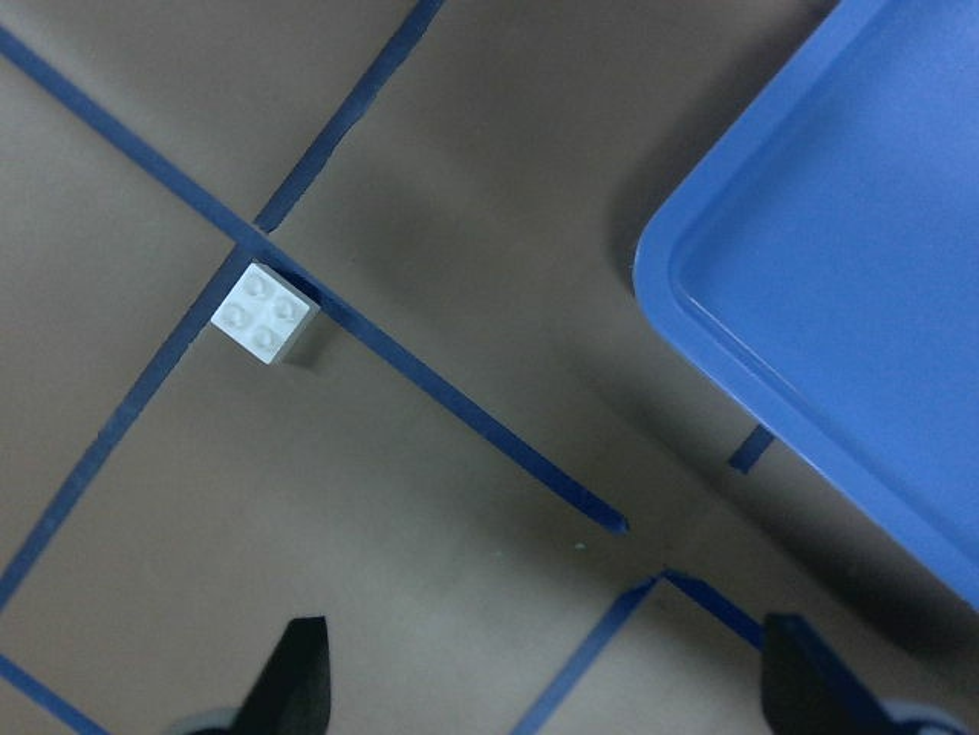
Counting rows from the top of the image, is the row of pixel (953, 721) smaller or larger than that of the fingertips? larger
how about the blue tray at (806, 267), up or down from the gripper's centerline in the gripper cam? up
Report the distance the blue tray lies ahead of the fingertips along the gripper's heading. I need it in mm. 170
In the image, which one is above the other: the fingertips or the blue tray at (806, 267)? the blue tray at (806, 267)
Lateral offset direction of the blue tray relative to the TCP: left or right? right
